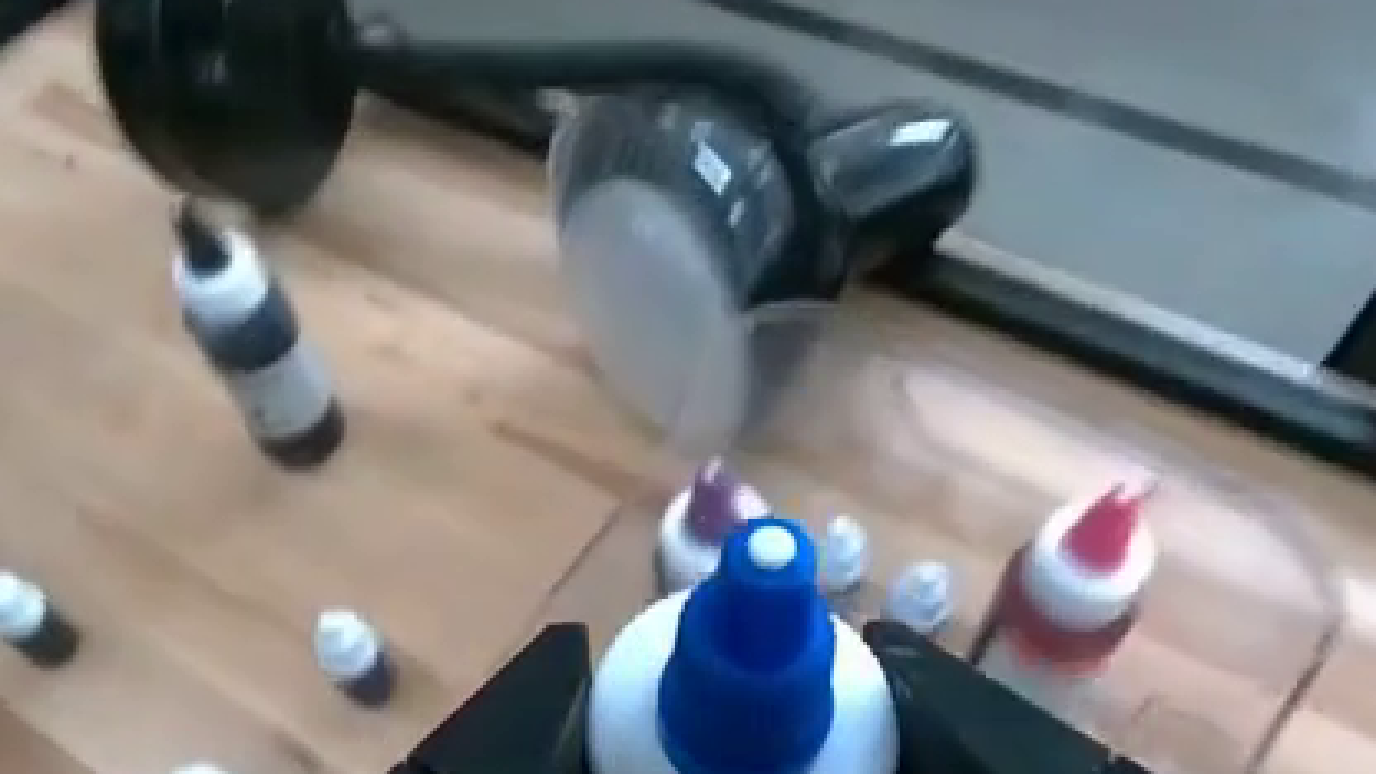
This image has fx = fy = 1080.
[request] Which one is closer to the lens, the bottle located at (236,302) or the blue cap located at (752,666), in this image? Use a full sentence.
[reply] Of the bottle located at (236,302) and the blue cap located at (752,666), the one in front from the camera's view is the blue cap.
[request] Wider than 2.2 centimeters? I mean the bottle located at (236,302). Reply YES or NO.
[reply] YES
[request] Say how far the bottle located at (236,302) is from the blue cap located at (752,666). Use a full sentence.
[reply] The distance from the bottle located at (236,302) to the blue cap located at (752,666) is 316 millimeters.
